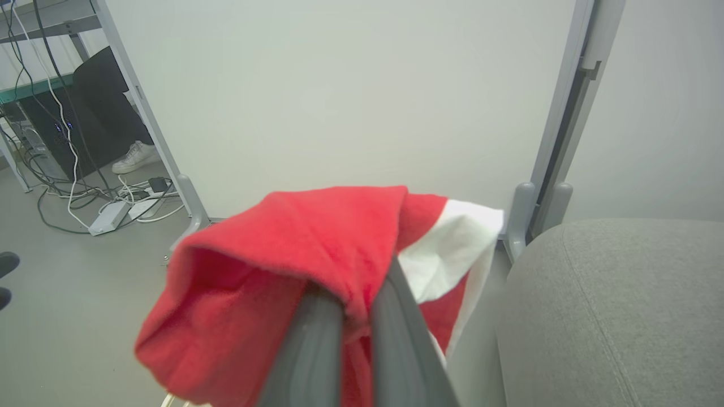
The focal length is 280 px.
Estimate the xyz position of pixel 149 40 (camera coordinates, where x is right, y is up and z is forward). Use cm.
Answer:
(-48.8, 37.6, 62.0)

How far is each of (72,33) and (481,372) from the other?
228.1cm

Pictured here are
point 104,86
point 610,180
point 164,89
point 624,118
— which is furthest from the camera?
point 104,86

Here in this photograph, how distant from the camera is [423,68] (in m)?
0.55

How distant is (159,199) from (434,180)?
118.5 cm

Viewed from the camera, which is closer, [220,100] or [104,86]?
[220,100]

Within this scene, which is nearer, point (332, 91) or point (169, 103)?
point (332, 91)

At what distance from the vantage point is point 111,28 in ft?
2.03

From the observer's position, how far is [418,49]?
1.744 feet

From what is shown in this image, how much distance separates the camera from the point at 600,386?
8.75 inches

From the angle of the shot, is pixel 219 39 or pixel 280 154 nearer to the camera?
pixel 219 39

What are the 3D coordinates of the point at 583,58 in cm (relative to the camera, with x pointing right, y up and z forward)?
(41.6, 26.5, 49.0)

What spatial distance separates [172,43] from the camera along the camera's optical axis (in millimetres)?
615

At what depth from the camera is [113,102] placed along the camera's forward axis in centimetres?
136.6

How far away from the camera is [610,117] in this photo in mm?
529

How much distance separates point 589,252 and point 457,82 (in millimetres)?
387

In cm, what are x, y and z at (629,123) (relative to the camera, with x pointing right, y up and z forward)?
(54.4, 15.7, 52.6)

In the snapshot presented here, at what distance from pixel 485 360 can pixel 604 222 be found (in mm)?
360

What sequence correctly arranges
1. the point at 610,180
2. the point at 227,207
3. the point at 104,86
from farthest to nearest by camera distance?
the point at 104,86
the point at 227,207
the point at 610,180

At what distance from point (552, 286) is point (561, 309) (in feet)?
0.11

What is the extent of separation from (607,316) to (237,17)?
761 millimetres

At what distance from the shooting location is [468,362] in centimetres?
55.5

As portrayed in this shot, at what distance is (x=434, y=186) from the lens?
695mm
